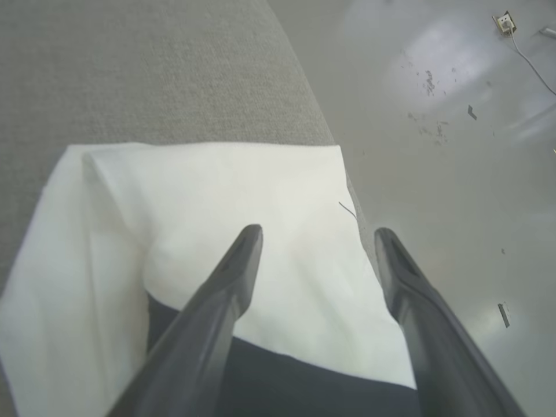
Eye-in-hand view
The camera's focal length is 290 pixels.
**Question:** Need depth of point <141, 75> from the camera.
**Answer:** About 18.7 centimeters

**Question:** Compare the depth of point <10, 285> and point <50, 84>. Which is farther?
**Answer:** Point <50, 84>

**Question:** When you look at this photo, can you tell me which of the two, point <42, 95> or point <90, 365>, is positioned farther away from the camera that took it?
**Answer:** Point <42, 95>

